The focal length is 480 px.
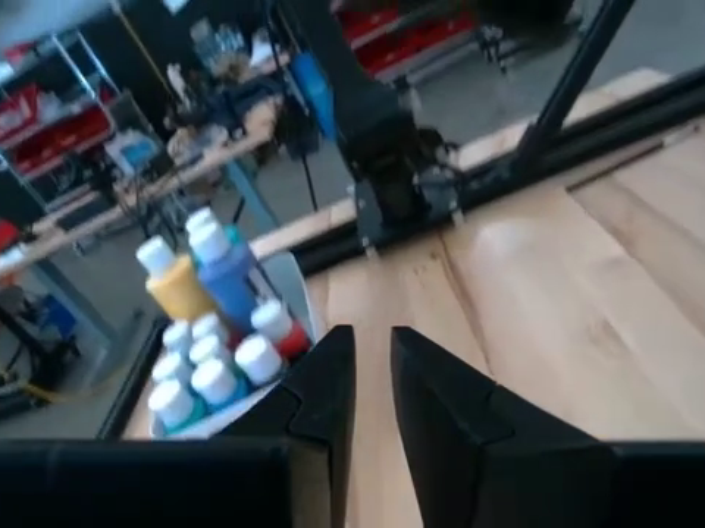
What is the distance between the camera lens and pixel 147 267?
418 mm

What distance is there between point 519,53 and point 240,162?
271.5 centimetres

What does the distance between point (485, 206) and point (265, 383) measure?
0.34 m

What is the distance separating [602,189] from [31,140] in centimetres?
483.6

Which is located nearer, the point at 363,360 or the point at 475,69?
the point at 363,360

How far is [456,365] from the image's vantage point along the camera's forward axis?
0.08m

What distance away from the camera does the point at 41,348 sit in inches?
102.85

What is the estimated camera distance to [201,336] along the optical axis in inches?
15.04

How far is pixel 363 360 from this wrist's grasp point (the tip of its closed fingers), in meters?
0.33

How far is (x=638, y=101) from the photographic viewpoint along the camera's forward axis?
0.55m

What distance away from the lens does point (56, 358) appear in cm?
270.9

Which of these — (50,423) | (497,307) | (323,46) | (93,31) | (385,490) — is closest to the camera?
(385,490)

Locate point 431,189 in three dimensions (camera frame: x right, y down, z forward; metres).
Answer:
(0.095, -0.090, 0.584)

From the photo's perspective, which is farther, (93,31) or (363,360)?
(93,31)

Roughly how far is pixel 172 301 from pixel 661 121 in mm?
530

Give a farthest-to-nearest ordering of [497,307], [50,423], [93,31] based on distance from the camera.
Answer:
[93,31] > [50,423] > [497,307]

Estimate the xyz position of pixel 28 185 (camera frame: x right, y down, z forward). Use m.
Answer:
(-3.011, -0.730, 4.255)

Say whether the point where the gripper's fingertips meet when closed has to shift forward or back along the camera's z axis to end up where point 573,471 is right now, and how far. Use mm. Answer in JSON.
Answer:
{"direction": "back", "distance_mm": 70}

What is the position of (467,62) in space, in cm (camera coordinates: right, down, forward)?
(101.1, -178.1, 424.0)

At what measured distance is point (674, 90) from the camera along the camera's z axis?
53.6 centimetres

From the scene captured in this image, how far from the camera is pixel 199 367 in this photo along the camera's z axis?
1.122ft

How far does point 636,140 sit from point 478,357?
0.33m

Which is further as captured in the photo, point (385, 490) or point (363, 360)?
point (363, 360)

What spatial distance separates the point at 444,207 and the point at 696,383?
30.9 centimetres

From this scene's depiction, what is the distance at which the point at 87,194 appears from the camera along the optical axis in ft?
6.71

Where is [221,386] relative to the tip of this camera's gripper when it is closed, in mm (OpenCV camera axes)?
(-98, 67, 221)

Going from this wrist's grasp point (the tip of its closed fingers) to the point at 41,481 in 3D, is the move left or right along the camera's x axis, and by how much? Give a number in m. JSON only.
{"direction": "left", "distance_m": 0.028}
